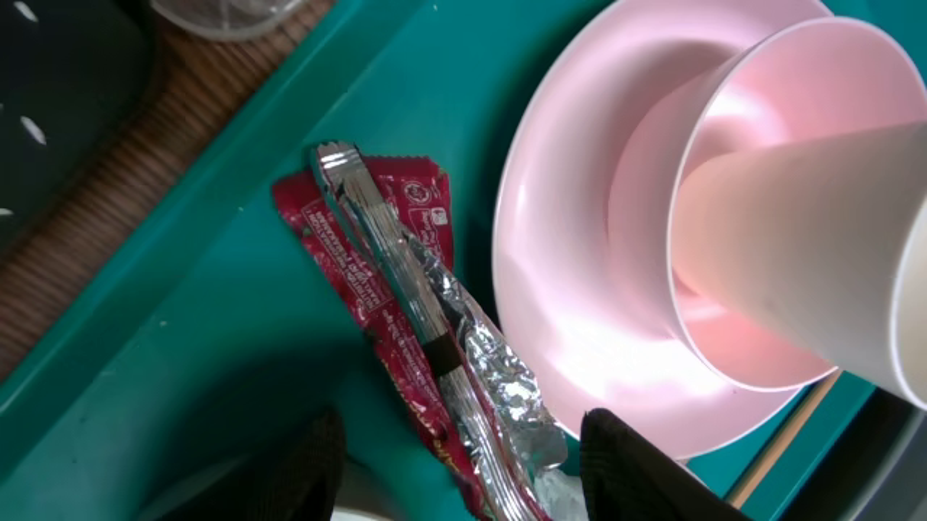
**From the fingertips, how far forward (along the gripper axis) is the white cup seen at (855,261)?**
roughly 2.9 centimetres

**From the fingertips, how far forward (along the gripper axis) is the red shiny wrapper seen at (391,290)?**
roughly 4.9 centimetres

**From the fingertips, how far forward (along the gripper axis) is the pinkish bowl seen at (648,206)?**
roughly 6.9 centimetres

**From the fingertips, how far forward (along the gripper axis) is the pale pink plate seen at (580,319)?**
roughly 8.3 centimetres

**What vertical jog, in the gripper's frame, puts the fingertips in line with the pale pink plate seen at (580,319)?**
2.8 centimetres down

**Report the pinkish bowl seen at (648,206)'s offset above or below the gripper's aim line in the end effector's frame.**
2.3 centimetres up

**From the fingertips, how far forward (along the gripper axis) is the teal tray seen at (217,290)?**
roughly 5.5 centimetres

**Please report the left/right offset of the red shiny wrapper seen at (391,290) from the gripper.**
2.1 centimetres left

